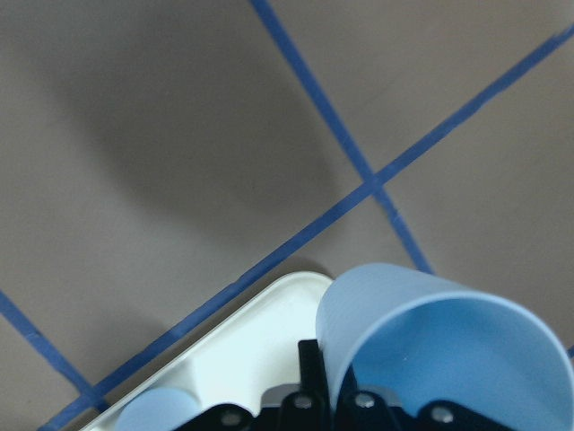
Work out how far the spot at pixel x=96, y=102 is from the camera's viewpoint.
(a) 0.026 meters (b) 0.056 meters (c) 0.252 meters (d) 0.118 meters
c
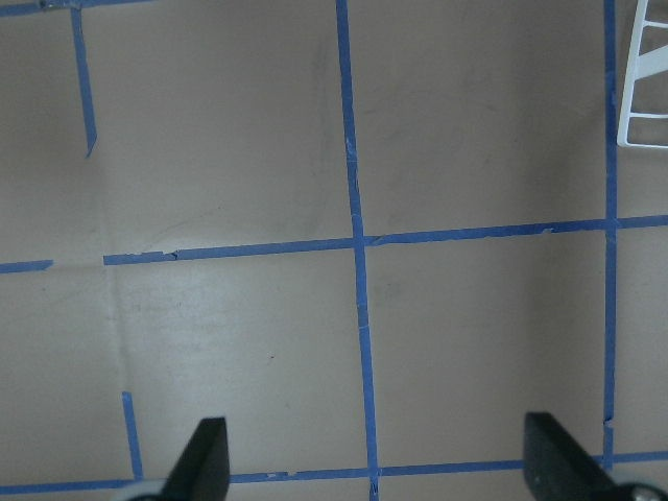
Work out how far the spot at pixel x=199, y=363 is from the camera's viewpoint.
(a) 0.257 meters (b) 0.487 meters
b
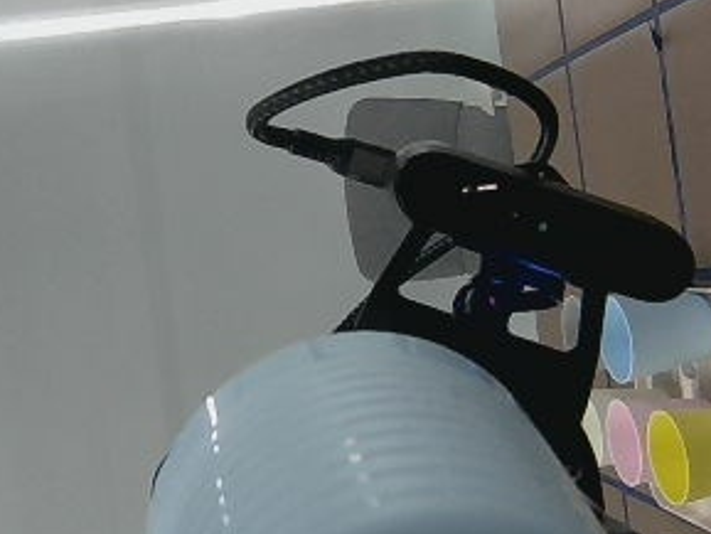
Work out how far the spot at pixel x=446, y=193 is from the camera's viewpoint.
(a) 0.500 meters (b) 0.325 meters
b
